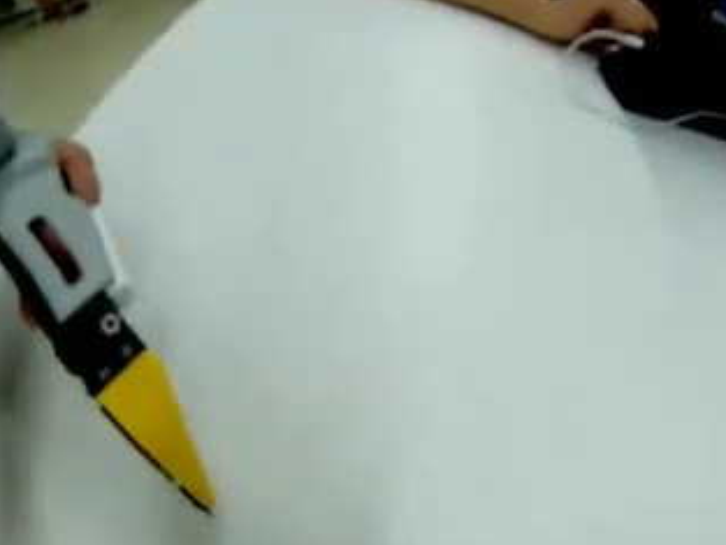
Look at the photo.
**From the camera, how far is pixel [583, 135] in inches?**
approximately 12.7 inches

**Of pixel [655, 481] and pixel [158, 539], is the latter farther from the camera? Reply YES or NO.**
NO

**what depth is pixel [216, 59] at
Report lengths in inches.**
approximately 13.8 inches

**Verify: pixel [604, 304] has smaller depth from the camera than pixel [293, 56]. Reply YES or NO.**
YES

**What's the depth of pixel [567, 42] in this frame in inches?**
approximately 16.9 inches

